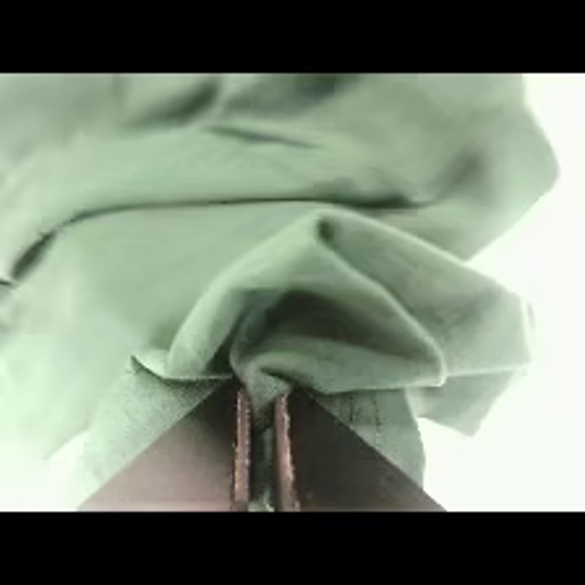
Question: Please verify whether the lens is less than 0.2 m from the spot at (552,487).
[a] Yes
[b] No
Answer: [b] No

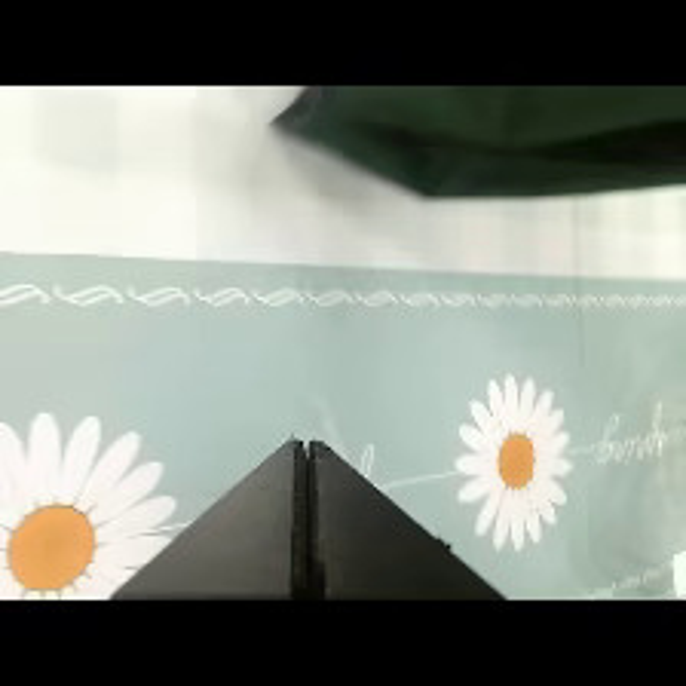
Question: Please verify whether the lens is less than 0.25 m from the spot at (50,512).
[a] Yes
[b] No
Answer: [b] No

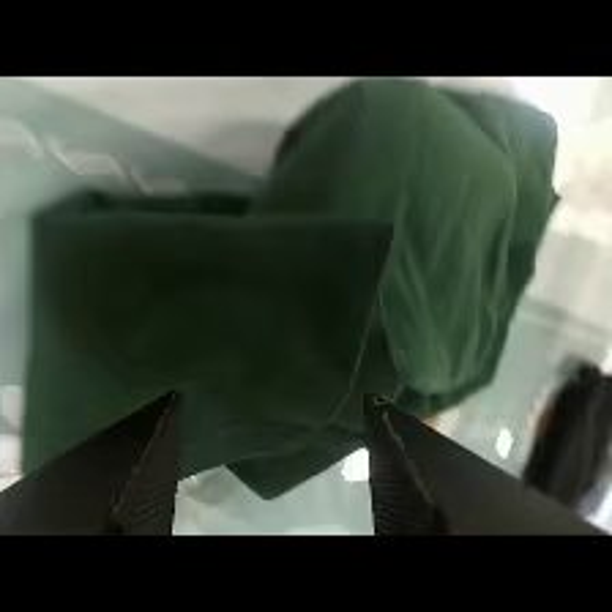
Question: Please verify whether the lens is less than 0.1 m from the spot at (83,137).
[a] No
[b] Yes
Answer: [a] No

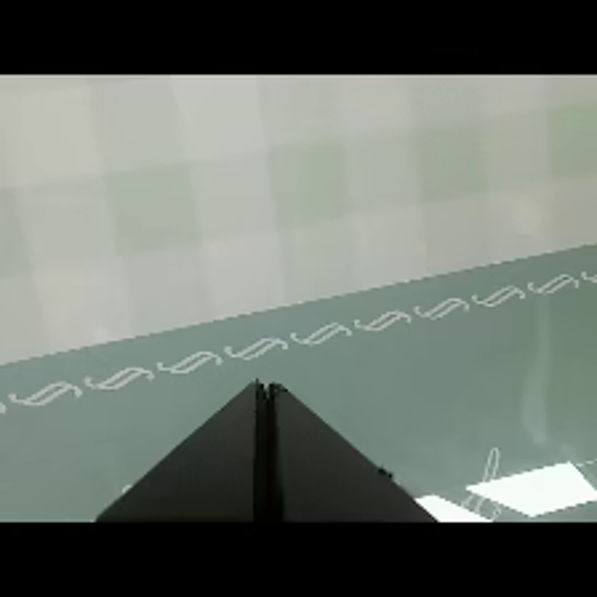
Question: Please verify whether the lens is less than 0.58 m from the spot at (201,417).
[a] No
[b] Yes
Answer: [b] Yes

